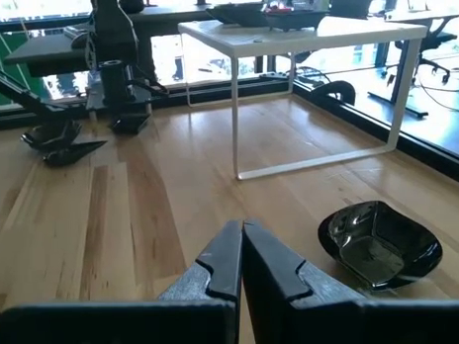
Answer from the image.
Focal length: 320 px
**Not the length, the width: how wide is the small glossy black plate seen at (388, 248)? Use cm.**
About 7.8 centimeters.

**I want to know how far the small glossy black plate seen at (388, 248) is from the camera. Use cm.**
About 26.7 centimeters.

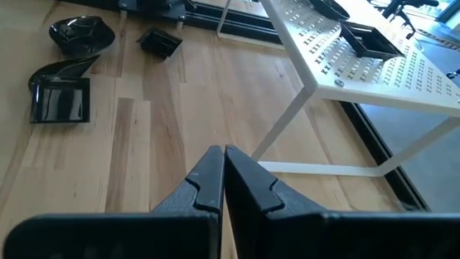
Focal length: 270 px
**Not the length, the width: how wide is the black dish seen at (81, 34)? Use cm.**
About 8.5 centimeters.

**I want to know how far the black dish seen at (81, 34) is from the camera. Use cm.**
About 40.1 centimeters.

